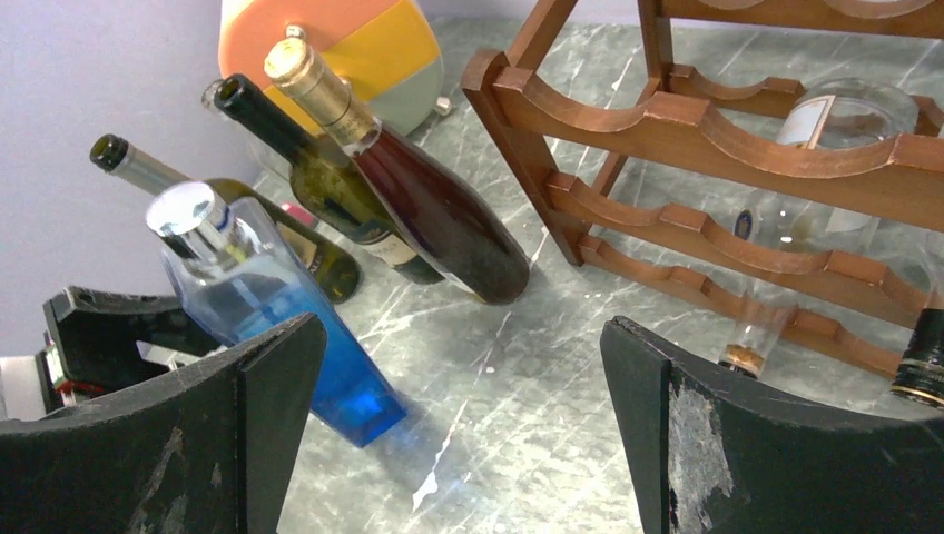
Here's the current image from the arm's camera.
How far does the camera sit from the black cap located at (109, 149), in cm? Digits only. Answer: 36.5
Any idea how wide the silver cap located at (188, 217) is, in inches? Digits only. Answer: 1.6
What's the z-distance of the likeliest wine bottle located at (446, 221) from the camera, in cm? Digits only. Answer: 37.5
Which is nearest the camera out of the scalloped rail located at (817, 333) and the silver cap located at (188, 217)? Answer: silver cap
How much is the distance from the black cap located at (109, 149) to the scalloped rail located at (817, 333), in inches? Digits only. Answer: 21.7
